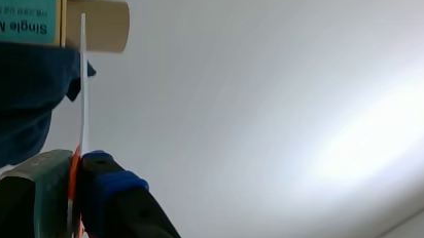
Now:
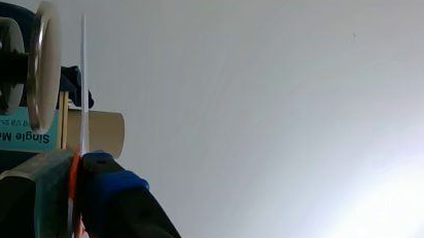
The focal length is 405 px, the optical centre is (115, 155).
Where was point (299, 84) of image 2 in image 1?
out of view
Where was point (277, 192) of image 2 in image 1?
[287, 95]
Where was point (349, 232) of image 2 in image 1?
[356, 137]
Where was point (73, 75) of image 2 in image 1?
out of view
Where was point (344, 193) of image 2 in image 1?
[356, 97]
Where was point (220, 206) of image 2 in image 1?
[227, 109]
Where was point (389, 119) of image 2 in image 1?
[419, 16]
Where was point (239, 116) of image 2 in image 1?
[254, 11]
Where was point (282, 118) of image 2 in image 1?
[301, 14]
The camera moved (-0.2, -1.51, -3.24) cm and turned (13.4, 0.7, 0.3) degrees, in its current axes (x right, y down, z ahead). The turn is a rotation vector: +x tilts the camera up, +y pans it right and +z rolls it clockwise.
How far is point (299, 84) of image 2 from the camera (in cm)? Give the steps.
Match in image 1: out of view, so can't triangulate
Estimated depth ≈ 109.1 cm
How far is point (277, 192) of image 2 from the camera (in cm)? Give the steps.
Match in image 1: (287, 95)
Lens distortion: small
Without the rotation = (287, 95) rotated by (-13.4, -0.7, -0.3) degrees = (280, 189)
Parallax in x = 280 − 277 = 3 px, too small to triangulate
Estimated depth ≈ 138.2 cm
